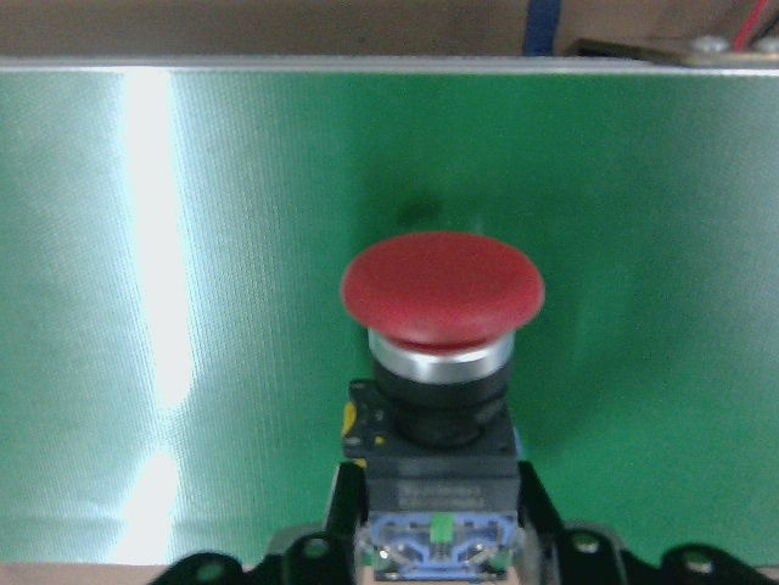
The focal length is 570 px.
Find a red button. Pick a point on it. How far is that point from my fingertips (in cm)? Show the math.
Where the fingertips would meet: pixel (433, 496), depth ~ 16.0 cm
Red button: pixel (436, 291), depth ~ 11.8 cm
Ahead = object depth - fingertip depth = 11.8 - 16.0 = -4.2 cm
Right of the fingertips ~ -0.2 cm
Down from the fingertips ~ -5.8 cm
Total distance = sqrt(ahead**2 + right**2 + down**2) = sqrt((-4.2)**2 + (-0.2)**2 + (-5.8)**2) = 7.2 cm
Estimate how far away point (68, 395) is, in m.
0.158
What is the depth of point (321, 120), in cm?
12.4
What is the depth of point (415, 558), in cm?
13.8
